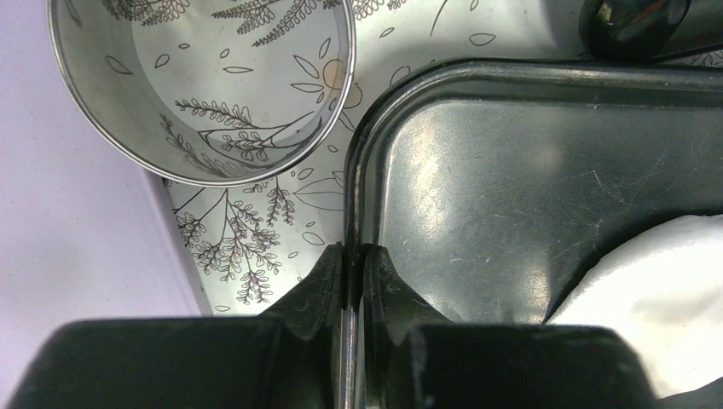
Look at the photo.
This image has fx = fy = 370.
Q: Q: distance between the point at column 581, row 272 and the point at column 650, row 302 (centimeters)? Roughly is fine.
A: That's roughly 4 centimeters.
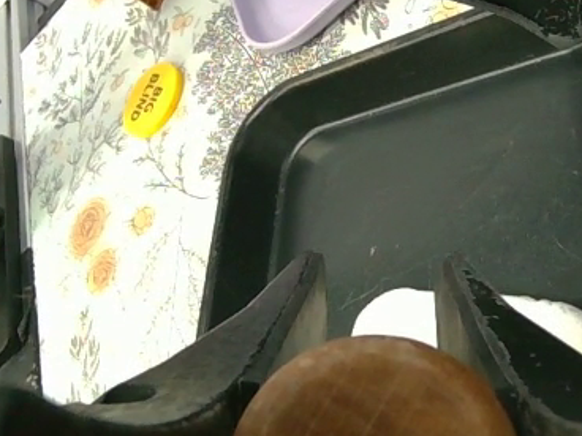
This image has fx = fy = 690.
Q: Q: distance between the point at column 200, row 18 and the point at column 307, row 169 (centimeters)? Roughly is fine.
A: That's roughly 17 centimeters.
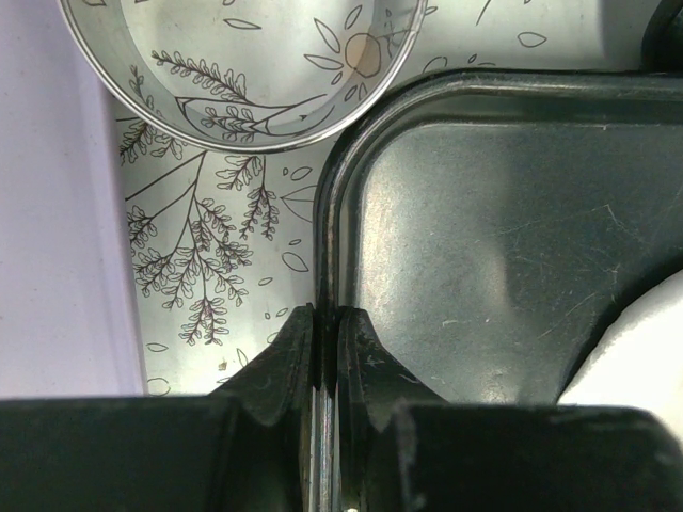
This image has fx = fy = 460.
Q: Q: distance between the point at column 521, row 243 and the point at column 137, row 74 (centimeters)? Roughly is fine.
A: That's roughly 13 centimeters.
